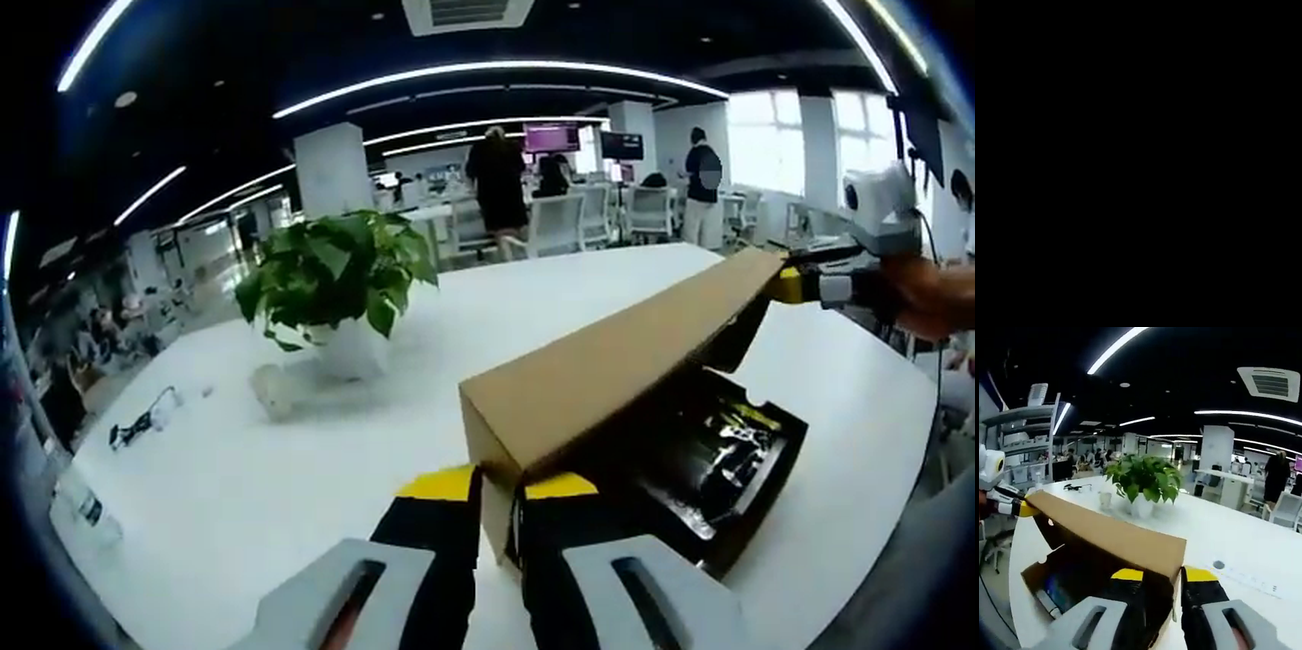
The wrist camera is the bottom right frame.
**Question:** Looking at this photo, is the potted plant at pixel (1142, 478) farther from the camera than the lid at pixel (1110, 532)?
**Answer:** yes

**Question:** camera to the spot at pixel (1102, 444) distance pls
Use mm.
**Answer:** 5862 mm

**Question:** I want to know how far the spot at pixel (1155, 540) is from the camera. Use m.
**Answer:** 0.120 m

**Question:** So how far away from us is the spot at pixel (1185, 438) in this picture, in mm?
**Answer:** 5223 mm

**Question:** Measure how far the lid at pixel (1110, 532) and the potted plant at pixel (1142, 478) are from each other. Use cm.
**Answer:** 46.6 cm

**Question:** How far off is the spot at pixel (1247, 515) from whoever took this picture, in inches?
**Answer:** 27.9 in

